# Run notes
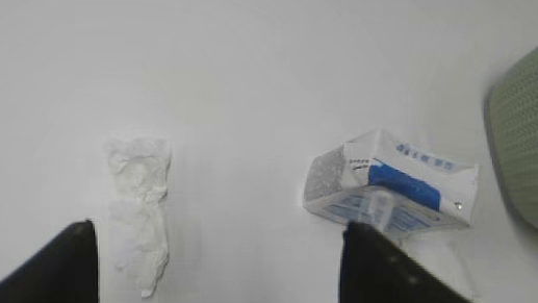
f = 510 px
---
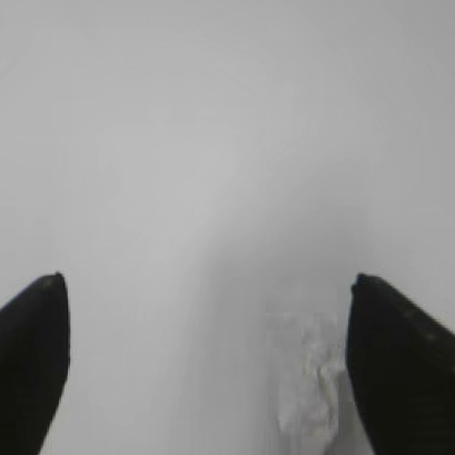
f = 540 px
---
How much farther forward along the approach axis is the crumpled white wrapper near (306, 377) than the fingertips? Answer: 19 cm
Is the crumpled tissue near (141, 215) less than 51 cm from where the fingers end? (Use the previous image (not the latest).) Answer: Yes
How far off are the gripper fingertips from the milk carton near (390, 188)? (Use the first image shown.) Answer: 18 cm
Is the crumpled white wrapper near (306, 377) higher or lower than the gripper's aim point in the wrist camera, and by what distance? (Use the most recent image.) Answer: Down 18 cm
